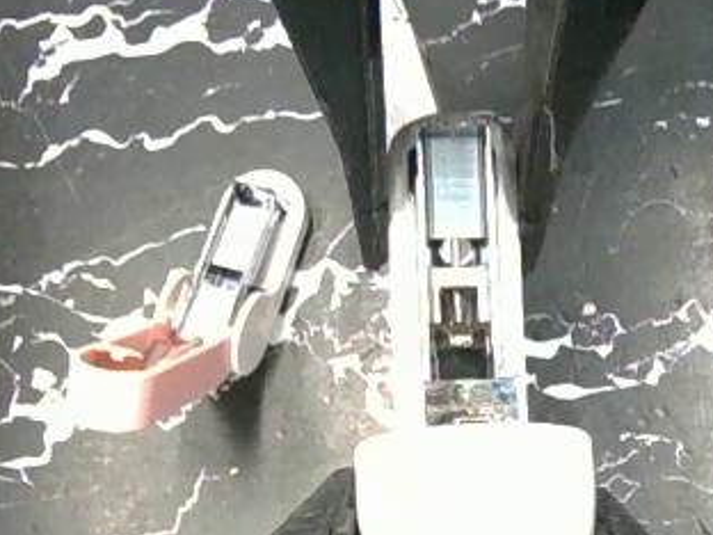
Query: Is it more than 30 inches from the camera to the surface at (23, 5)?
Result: no
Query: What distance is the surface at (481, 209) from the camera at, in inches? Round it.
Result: approx. 8 inches
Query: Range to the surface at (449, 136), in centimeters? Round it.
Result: approx. 21 centimeters
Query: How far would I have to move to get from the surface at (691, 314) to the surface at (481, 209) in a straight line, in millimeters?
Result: approx. 118 millimeters
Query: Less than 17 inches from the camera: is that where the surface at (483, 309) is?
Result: yes
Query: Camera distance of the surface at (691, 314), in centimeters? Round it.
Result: approx. 30 centimeters
